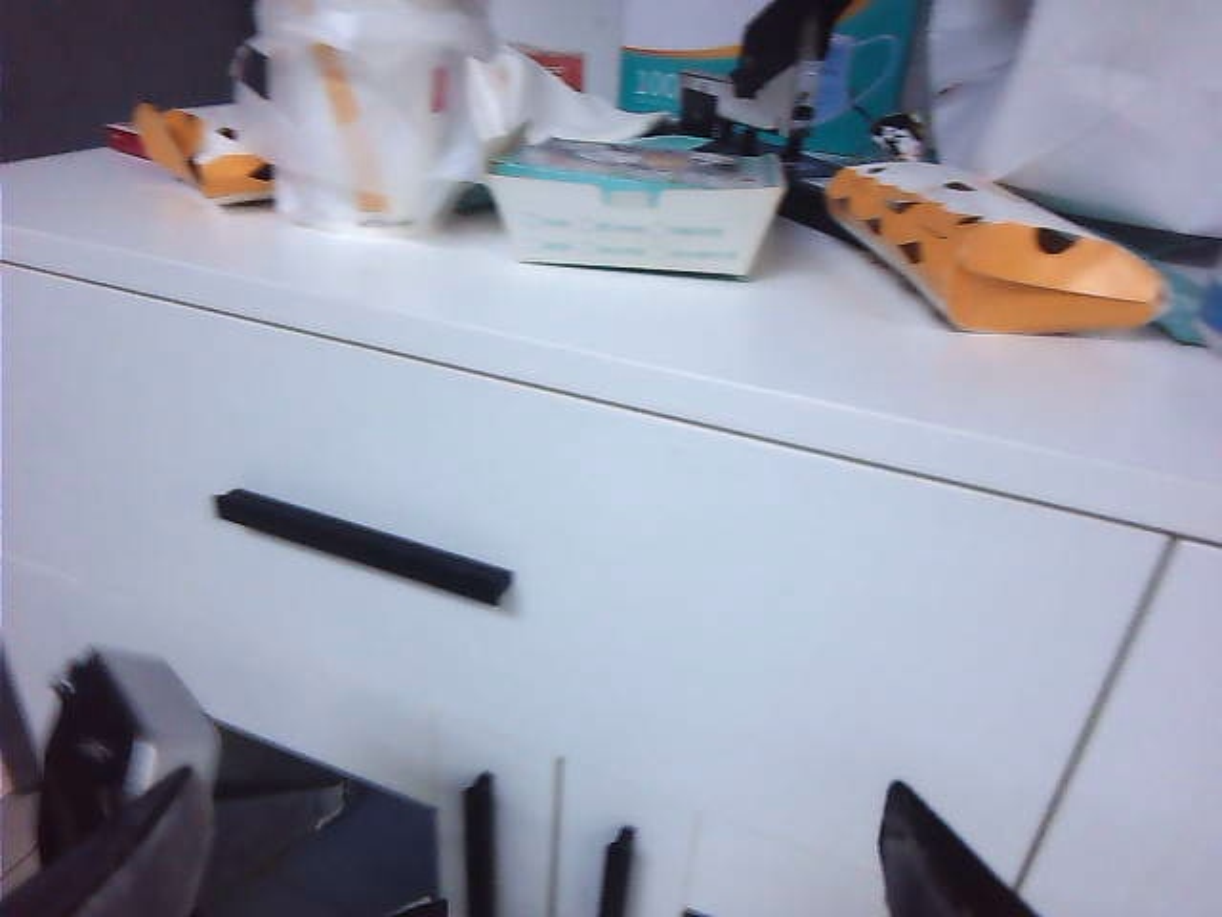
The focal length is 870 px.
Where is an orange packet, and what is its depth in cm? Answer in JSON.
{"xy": [993, 251], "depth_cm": 32.3}
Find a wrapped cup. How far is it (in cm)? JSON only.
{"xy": [365, 115], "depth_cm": 38.7}
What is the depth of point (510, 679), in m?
0.40
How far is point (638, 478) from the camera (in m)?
0.32
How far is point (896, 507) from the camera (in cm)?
28.9
